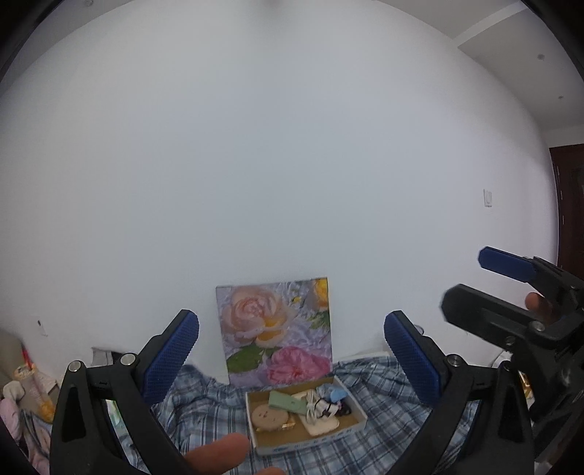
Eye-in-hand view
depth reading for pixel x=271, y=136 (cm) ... 59
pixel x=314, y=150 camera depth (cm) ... 61
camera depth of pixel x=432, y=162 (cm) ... 71
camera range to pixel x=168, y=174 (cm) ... 53
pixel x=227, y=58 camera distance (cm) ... 53
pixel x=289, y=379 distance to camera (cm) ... 55
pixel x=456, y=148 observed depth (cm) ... 74
